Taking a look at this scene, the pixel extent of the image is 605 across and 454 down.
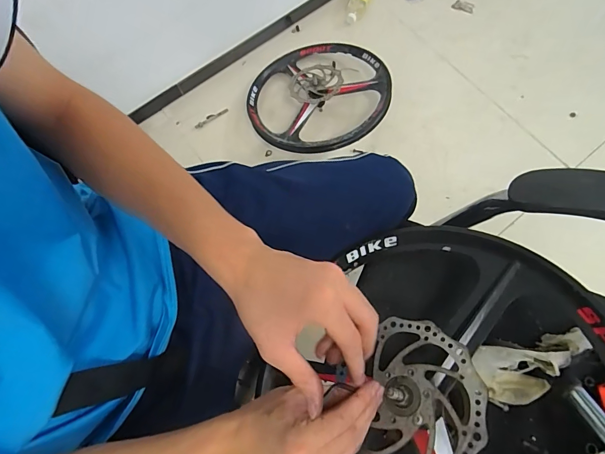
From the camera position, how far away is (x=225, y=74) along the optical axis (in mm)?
1162

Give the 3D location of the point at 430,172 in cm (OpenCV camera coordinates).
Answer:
(36.8, -15.5, 104.5)

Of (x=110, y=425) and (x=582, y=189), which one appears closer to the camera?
(x=582, y=189)

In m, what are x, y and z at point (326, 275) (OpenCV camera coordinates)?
(0.018, 0.036, 0.273)

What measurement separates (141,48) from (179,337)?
79.4cm

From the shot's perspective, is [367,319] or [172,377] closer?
[367,319]

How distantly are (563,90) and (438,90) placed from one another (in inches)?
14.70

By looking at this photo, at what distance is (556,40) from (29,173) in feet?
4.822

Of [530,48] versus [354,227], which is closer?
[354,227]

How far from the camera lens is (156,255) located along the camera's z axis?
0.429 m

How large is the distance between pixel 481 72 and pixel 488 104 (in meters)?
0.119

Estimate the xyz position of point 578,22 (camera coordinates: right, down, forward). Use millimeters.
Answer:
(917, -681, 1194)

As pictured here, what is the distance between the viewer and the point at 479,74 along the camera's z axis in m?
1.165

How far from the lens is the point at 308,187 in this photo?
18.58 inches

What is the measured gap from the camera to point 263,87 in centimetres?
111.4

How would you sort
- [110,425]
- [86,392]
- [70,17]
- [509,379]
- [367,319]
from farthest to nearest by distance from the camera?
[70,17] > [509,379] > [110,425] > [86,392] > [367,319]

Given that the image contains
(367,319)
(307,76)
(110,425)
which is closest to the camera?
(367,319)

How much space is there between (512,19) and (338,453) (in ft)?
4.717

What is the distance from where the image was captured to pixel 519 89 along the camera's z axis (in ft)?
3.742

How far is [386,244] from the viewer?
505 millimetres

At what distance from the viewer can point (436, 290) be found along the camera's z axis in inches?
19.34

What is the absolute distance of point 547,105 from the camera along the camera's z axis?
1101mm

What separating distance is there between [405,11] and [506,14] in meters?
0.344
